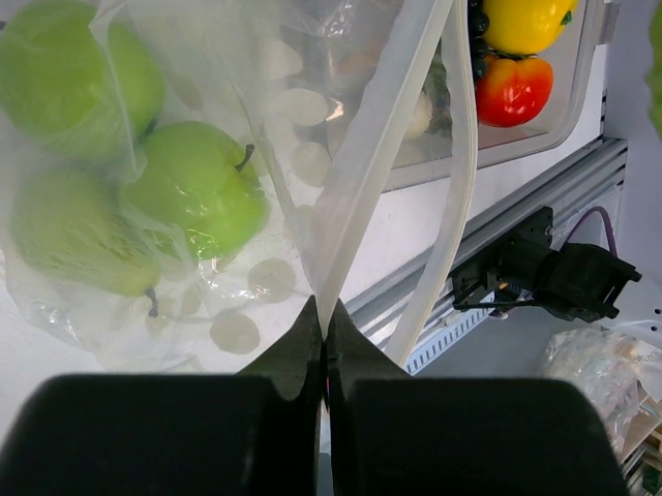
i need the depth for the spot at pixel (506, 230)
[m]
Around 0.540 m
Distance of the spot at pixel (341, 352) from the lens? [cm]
Around 9.0 cm
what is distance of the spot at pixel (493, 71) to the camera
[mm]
Around 369 mm
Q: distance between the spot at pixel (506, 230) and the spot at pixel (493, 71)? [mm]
Around 235 mm
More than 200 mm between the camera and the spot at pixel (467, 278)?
Yes
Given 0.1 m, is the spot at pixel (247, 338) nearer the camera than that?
No
